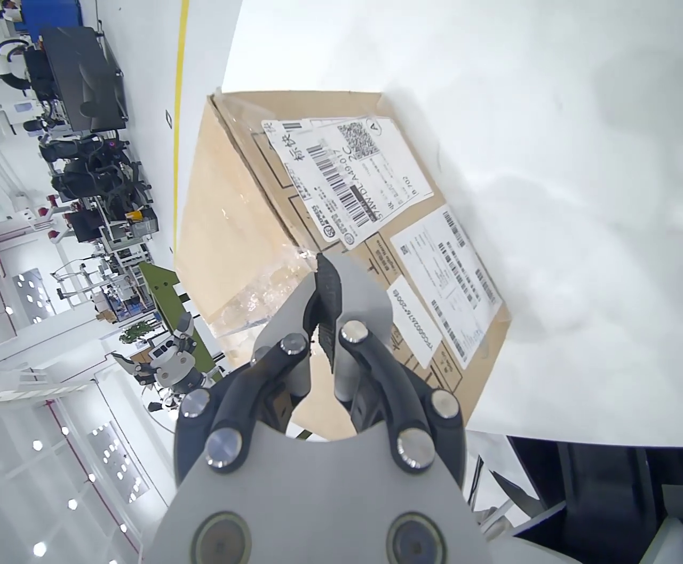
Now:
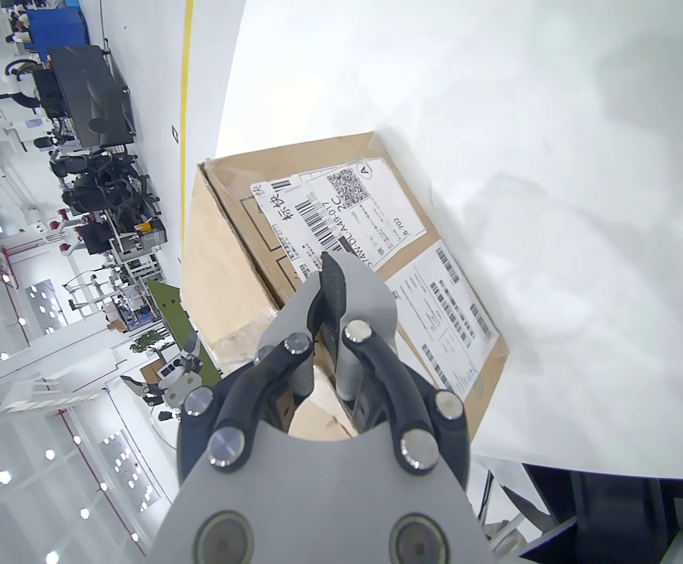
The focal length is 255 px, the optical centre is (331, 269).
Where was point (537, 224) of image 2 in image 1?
[545, 185]
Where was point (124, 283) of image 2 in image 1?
[113, 273]
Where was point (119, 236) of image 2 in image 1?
[109, 224]
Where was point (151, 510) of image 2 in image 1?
[140, 501]
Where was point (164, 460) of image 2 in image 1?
[153, 451]
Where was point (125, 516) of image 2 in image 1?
[114, 507]
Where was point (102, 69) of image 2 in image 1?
[95, 51]
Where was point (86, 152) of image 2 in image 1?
[77, 137]
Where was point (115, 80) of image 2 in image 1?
[108, 63]
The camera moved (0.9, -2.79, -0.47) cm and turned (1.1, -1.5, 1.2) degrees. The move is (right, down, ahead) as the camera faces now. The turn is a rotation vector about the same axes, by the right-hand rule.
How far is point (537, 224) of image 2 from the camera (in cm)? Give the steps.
In image 1: (545, 185)
Lens distortion: too large to triangulate
Estimated depth ≈ 17.1 cm
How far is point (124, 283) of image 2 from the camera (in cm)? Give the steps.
In image 1: (113, 273)
Lens distortion: too large to triangulate
Estimated depth ≈ 459.4 cm
